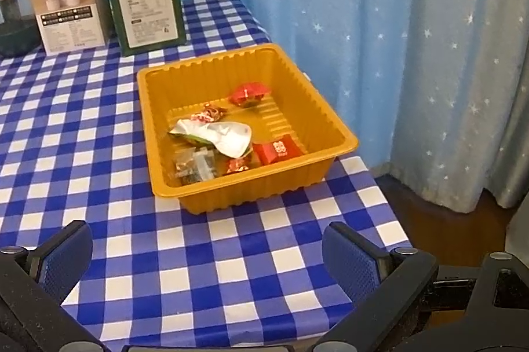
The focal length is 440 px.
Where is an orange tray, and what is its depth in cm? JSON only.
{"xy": [330, 128], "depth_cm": 46.8}
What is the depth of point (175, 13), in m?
0.776
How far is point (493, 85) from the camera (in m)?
1.014
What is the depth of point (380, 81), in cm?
119.8
